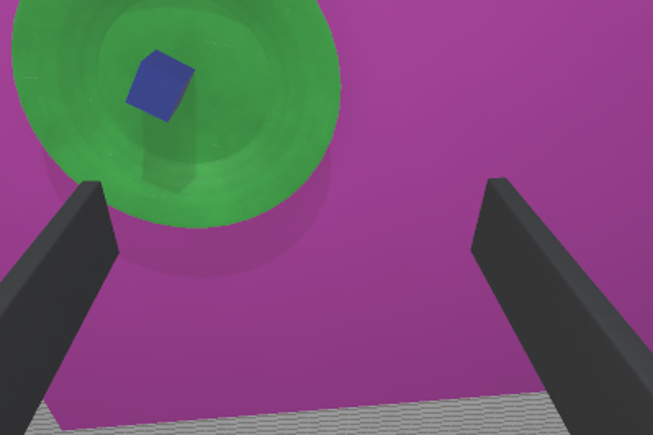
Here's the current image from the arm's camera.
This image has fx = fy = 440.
Which is closer to the gripper's jaws: the plate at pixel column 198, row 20, or the spot at pixel column 321, row 363?
A. the spot at pixel column 321, row 363
B. the plate
-> B
Which is closer to the gripper's jaws: the spot at pixel column 184, row 401, or the block?
A. the spot at pixel column 184, row 401
B. the block
-> B
